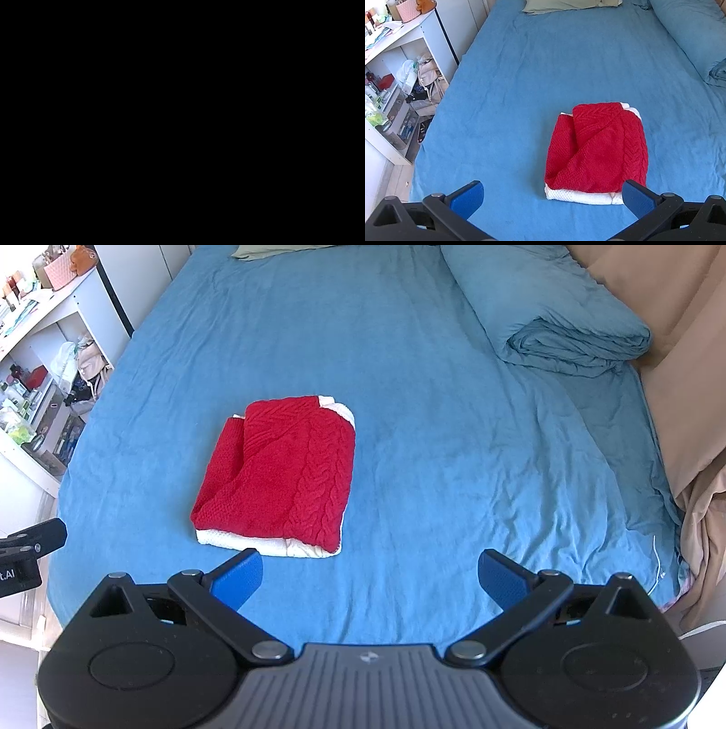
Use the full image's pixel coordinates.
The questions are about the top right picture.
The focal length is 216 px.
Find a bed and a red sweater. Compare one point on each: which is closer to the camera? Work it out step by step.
Bed: at (584, 54), depth ≈ 93.5 cm
Red sweater: at (597, 148), depth ≈ 55.6 cm
Depths: 55.6 < 93.5
Closer: red sweater
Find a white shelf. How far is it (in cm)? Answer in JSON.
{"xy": [391, 71], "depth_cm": 105.2}
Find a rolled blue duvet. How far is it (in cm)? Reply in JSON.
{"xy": [708, 34], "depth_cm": 69.9}
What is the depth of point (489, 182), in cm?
61.5
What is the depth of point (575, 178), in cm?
52.2
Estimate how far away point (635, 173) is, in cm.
50.3
